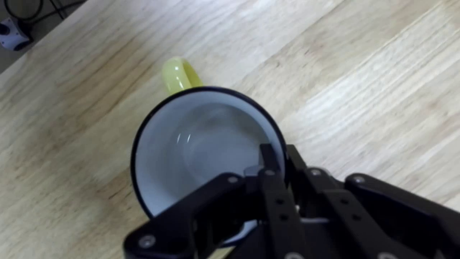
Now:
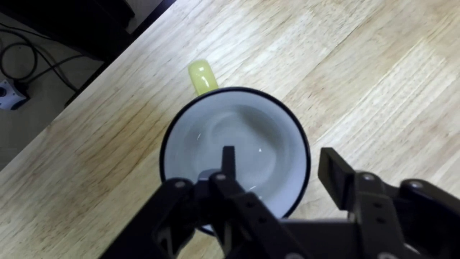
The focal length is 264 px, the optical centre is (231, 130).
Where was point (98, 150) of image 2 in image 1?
[78, 84]
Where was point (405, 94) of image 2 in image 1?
[409, 63]
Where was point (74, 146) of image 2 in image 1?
[54, 76]
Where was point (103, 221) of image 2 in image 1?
[78, 156]
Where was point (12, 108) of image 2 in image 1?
[15, 49]
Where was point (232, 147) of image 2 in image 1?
moved
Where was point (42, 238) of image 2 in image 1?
[17, 167]
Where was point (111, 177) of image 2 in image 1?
[90, 113]
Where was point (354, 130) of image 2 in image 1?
[348, 95]
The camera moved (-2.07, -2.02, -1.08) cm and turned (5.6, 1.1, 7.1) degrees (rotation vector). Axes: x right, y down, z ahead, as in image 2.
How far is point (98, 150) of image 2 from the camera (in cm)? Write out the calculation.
Same point in image 1: (78, 84)
Lens distortion: small
With the camera's turn undone = (78, 84) rotated by (-5.6, -1.1, -7.1) degrees = (70, 129)
Shift in x = 70 - 98 = -28 px
Pixels from centre = 70 - 231 = -161 px
Depth = (focal length * move right - pixels from centre * move ahead) / shift = (264 * (-2.07) - (-161) * (-1.08)) / (-28) = (-546.48 - 173.88) / (-28) = -720.36 / (-28) = 25.7 cm
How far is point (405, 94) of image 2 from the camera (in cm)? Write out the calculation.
Same point in image 1: (409, 63)
Lens distortion: small
With the camera's turn undone = (409, 63) rotated by (-5.6, -1.1, -7.1) degrees = (390, 70)
Shift in y = 70 - 94 = -24 px
Pixels from centre = 70 - 130 = -60 px
Depth = (focal length * move down - pixels from centre * move ahead) / shift = (264 * (-2.02) - (-60) * (-1.08)) / (-24) = (-533.28 - 64.8) / (-24) = -598.08 / (-24) = 24.9 cm
